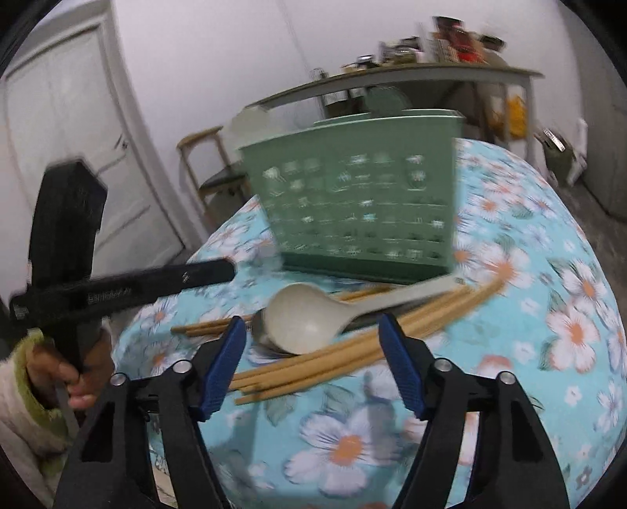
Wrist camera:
[request] I wonder if the point at (x=312, y=132) is further away from the camera than the pale ladle-like spoon at (x=302, y=319). Write 1 for yes and 0 for no.
[reply] 0
[request] Would you say the metal spoon at (x=261, y=331) or the point at (x=178, y=351) is farther from the camera?
[reply] the point at (x=178, y=351)
[request] Which one is closer to the lens, the point at (x=432, y=85) or the green perforated utensil holder at (x=365, y=200), in this image?
[reply] the green perforated utensil holder at (x=365, y=200)
[request] Based on this photo, what's the distance between the point at (x=495, y=187) and the pale ladle-like spoon at (x=302, y=319) in inches?
[reply] 12.5 in
[request] Quick one: the point at (x=346, y=227) nearer the lens than the point at (x=495, y=187)? Write 1 for yes and 0 for no.
[reply] 1
[request] Relative to the camera, is the point at (x=118, y=240) nearer than the point at (x=284, y=429)? Write 1 for yes and 0 for no.
[reply] 0
[request] Length of the straight line joining the point at (x=432, y=85) and the green perforated utensil holder at (x=365, y=200) in inches?
[reply] 66.7 in
